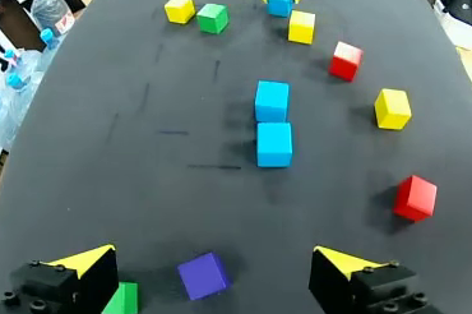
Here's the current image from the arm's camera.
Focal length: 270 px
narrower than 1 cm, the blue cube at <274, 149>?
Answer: no
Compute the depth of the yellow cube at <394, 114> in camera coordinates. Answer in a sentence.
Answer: The distance from the camera to the yellow cube at <394, 114> is 21.9 cm.
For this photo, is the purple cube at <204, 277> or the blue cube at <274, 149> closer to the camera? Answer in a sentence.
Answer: Between the purple cube at <204, 277> and the blue cube at <274, 149>, the one that comes first in depth is the purple cube.
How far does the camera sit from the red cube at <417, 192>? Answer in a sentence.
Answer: The estimated depth of the red cube at <417, 192> from the camera is 18.3 cm.
